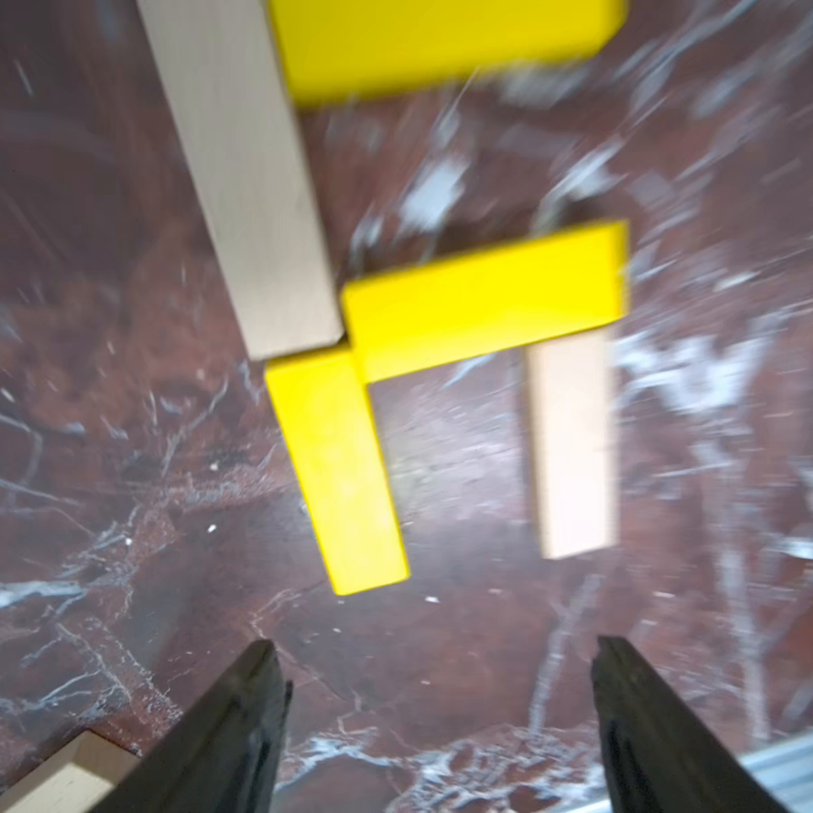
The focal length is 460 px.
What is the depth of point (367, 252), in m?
0.153
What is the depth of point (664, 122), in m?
0.153
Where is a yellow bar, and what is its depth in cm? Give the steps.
Location: (353, 46)
Endpoints: (280, 52), (595, 52)
Apparent size = 595 − 280 = 315 px
Physical size ≈ 8.8 cm
Distance = focal length × physical size ÷ apparent size = 460 × 8.8 ÷ 315 = 12.9 cm
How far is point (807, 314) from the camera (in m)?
0.188
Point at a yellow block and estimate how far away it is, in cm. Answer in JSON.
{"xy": [316, 391], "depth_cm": 15.1}
